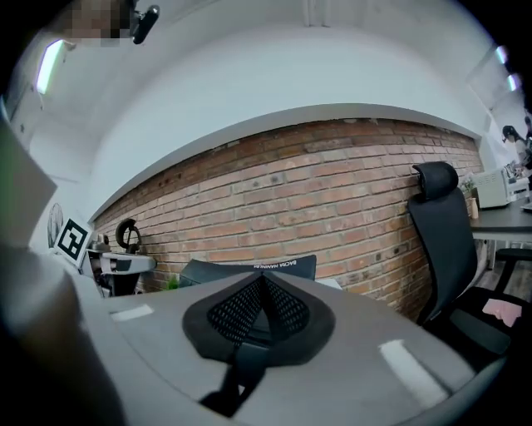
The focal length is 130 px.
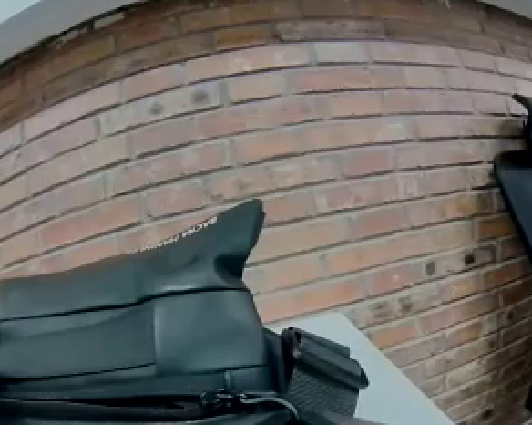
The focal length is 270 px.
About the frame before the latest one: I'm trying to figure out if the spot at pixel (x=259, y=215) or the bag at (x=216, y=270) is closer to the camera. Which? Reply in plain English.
Closer: the bag at (x=216, y=270)

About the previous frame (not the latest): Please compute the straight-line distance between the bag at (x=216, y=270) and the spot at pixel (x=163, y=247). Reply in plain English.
It's about 25.5 in.

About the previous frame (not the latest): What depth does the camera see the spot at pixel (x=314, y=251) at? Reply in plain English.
That's 18.3 in.

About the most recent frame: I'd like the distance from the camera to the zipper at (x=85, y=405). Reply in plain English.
Looks like 4.3 in.

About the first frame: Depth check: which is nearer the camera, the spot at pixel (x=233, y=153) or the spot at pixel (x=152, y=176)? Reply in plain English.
That would be the spot at pixel (x=233, y=153).

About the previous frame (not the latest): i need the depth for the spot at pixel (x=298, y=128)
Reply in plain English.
The depth is 20.4 in.

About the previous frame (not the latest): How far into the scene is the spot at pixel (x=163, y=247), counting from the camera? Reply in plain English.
Estimated at 24.5 in.

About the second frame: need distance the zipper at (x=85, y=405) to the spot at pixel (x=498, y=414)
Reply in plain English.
Best guess: 37.7 in.

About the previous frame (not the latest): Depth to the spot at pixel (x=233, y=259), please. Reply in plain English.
Roughly 20.8 in.

